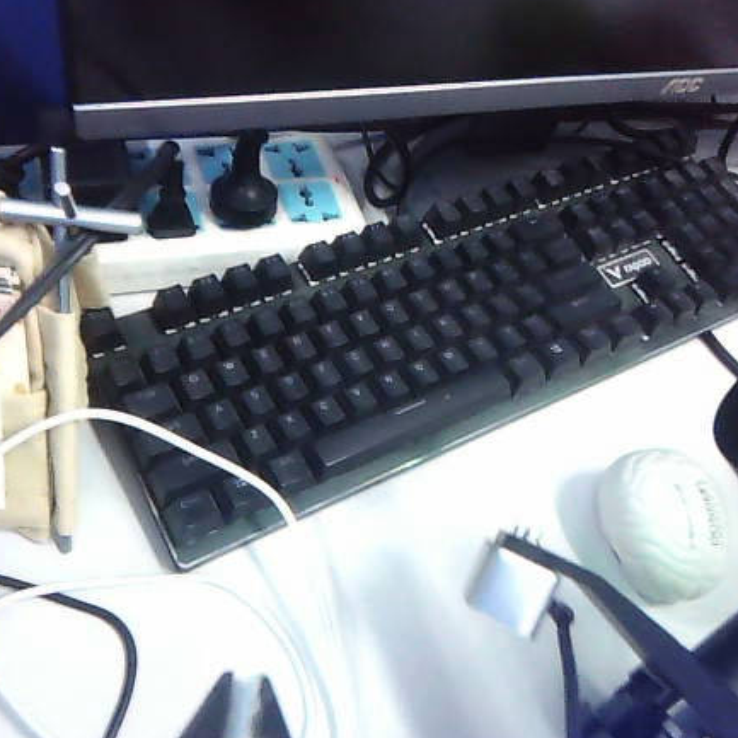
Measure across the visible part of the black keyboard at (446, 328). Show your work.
True size ≈ 12.8 cm
Edge pixels: (413, 220), (479, 433)
Apparent size = √((479 - 413)² + (433 - 220)²) = 223 px
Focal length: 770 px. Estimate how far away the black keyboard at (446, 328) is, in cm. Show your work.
Distance from the camera = focal length · true size / apparent size = 770 · 12.8 / 223 = 44.2 cm
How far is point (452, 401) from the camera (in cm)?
39.2
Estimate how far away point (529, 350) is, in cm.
41.9
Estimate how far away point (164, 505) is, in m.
0.34
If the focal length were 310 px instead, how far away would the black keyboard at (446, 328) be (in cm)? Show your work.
Distance from the camera = focal length · true size / apparent size = 310 · 12.8 / 223 = 17.8 cm
